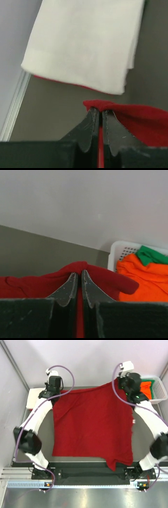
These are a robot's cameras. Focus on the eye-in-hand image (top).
**Question:** Is the spot at (18,44) more remote from the camera than the spot at (62,55)? Answer yes or no.
**Answer:** yes

**Question:** How far away from the viewer does the folded white t-shirt at pixel (85,36) sit? [centimeters]
**Answer:** 40.8

**Question:** In this picture, how far from the camera is the spot at (151,99)? [centimeters]
**Answer:** 36.3

**Question:** how far away is the spot at (156,26) from the camera in this shot
[centimeters]
**Answer:** 38.6

**Question:** Guess how far the spot at (99,13) is from the lens. [centimeters]
**Answer:** 40.3

**Question:** How much distance separates the camera from the spot at (77,47)? [centimeters]
**Answer:** 40.9

**Question:** Distance of the spot at (102,85) from the lens? [centimeters]
**Answer:** 38.3

**Question:** How far do you reckon the folded white t-shirt at pixel (85,36) is from the spot at (156,26)? [centimeters]
**Answer:** 15.2

